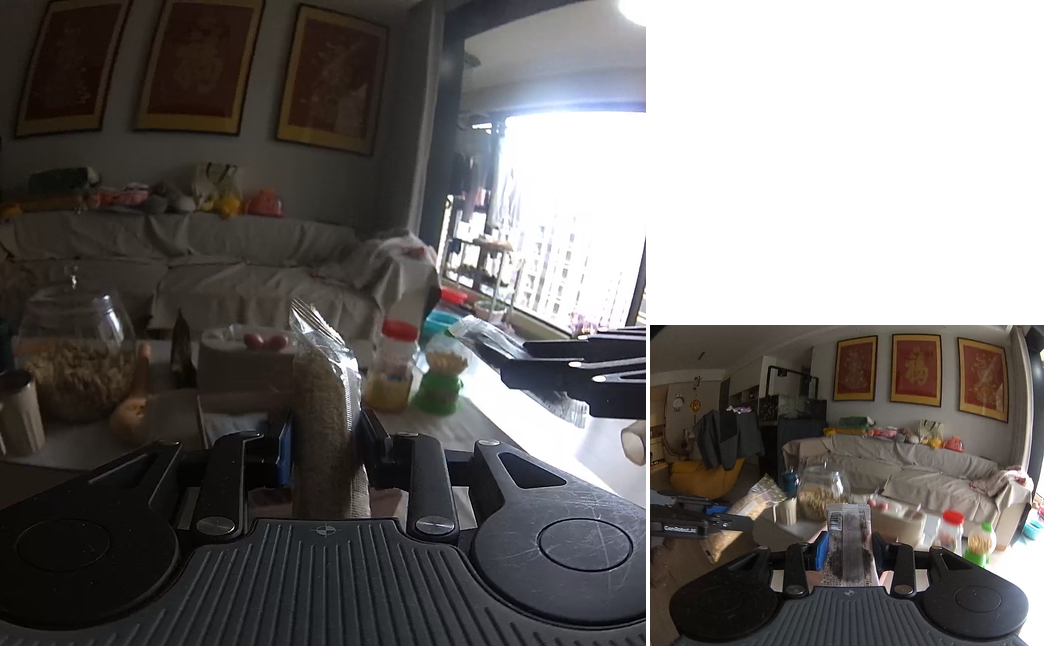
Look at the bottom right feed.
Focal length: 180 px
- ok so pixel (776, 373) and the silvery snack packet located at (849, 542), which one is further away from the camera in this shot
Tell me briefly.
- I think pixel (776, 373).
- camera to pixel (820, 369) distance pls
(in m) Tell me briefly.
- That's 2.53 m.
- Out of pixel (796, 387) and pixel (784, 421), which is closer in? Tell me briefly.
- The nearer one is pixel (784, 421).
- How far is pixel (768, 545) from me, looking through this camera in m? Tell me briefly.
- Maybe 0.95 m.
- Need depth of pixel (971, 444) from the camera. (in m) Tell me briefly.
- It's roughly 1.79 m from the lens.
